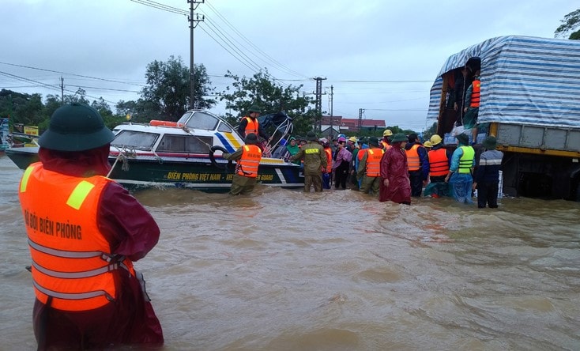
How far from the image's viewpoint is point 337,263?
488 centimetres

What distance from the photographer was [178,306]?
369 cm

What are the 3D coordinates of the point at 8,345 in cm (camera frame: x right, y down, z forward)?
(-174, 105, 291)

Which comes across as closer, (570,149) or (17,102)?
(570,149)

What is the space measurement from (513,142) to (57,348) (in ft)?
32.7

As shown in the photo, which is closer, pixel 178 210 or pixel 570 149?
pixel 178 210

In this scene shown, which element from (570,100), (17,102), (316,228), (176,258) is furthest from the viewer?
(17,102)

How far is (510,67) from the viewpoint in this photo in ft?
33.0

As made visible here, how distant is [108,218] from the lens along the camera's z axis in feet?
7.08

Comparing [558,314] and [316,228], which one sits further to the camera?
[316,228]

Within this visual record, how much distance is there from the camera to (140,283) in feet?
7.92

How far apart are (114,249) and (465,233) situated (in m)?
5.65

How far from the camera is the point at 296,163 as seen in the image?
12.7 meters

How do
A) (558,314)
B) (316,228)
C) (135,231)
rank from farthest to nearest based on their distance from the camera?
(316,228)
(558,314)
(135,231)

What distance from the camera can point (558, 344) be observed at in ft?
10.0

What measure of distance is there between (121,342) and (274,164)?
948 cm

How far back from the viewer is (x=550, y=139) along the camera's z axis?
33.2ft

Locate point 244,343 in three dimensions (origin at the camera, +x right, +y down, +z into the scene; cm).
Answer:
(-29, 107, 300)

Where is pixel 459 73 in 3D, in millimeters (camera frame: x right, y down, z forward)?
(4449, -2686, 12367)

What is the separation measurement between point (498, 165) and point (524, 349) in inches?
252

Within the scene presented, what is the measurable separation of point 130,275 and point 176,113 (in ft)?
92.9

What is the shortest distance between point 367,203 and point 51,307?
7710 millimetres

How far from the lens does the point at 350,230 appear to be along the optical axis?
266 inches
